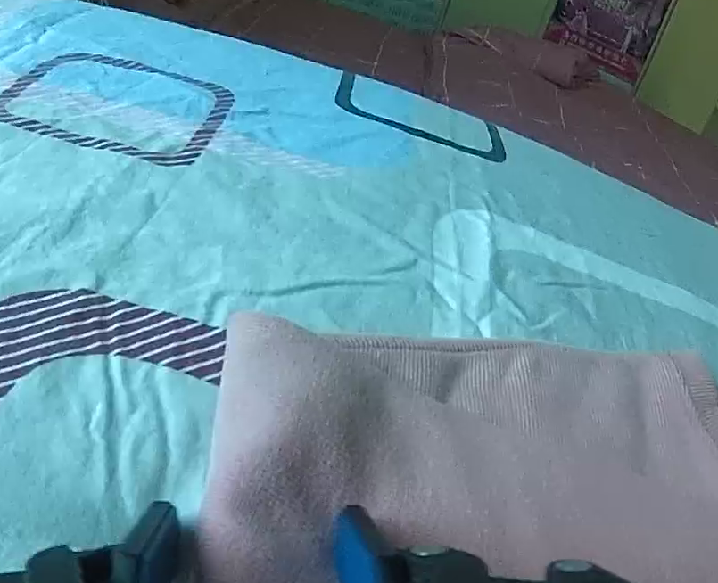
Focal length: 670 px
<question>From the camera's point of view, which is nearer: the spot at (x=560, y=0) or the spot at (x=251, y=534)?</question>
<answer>The spot at (x=251, y=534).</answer>
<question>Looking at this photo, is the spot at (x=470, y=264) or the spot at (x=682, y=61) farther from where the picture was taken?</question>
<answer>The spot at (x=682, y=61).</answer>
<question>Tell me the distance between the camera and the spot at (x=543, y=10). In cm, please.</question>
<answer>213.9 cm.</answer>
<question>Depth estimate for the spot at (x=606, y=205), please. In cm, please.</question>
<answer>39.1 cm.</answer>
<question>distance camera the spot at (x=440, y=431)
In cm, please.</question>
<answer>19.4 cm.</answer>
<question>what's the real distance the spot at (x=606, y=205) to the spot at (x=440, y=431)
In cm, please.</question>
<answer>25.5 cm.</answer>
